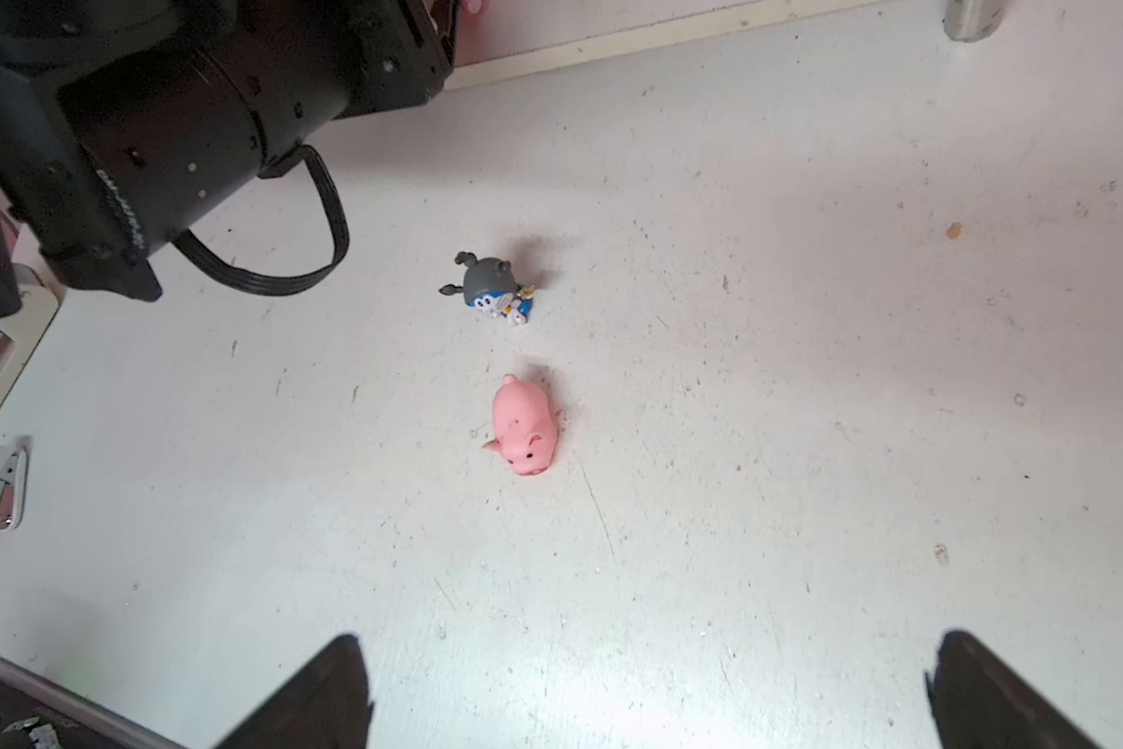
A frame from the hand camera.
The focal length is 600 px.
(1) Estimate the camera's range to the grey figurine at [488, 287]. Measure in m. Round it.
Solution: It's about 0.33 metres away.
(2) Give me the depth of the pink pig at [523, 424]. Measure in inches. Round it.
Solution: Its depth is about 13 inches.
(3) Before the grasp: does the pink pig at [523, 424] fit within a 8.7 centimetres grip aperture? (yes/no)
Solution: Yes.
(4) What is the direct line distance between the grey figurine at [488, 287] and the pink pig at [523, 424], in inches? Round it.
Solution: About 3 inches.
